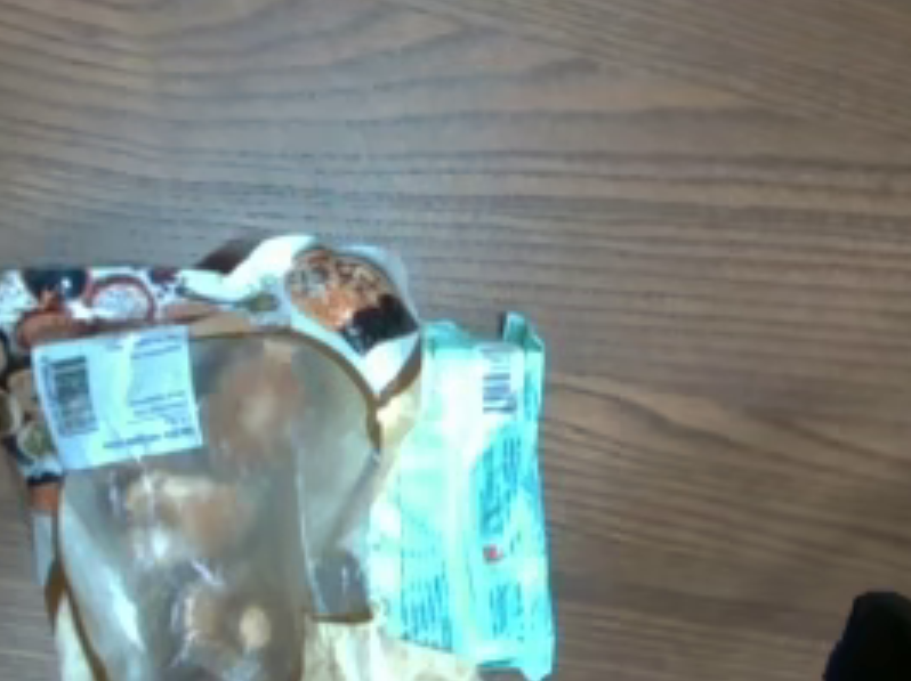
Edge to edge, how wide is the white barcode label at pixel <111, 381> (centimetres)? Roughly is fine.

About 5 centimetres across.

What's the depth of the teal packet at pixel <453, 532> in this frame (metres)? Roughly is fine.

Estimated at 0.37 metres.

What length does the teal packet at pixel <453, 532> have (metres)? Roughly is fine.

Around 0.11 metres, longest side.

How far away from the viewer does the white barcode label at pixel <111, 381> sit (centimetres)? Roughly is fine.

Maybe 34 centimetres.

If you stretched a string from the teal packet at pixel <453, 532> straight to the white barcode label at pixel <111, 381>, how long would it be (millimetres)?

Somewhere around 127 millimetres.

